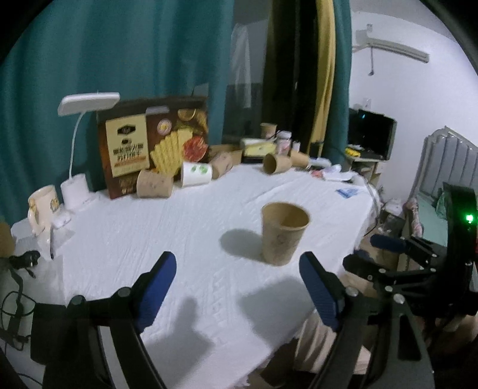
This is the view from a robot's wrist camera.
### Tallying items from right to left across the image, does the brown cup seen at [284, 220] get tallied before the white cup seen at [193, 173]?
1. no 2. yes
2.

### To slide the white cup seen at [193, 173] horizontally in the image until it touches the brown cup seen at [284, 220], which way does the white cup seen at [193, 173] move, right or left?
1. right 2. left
1.

